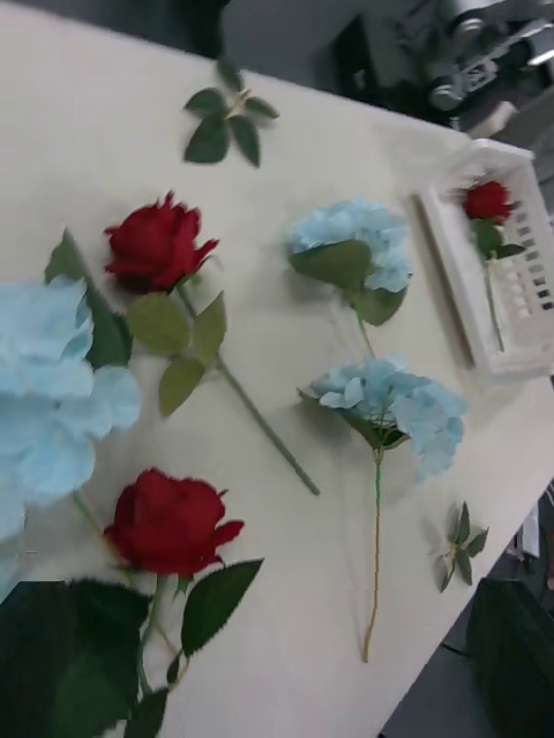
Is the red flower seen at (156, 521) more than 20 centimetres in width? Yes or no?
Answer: No.
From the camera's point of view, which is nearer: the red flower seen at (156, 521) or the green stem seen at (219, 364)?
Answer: The red flower.
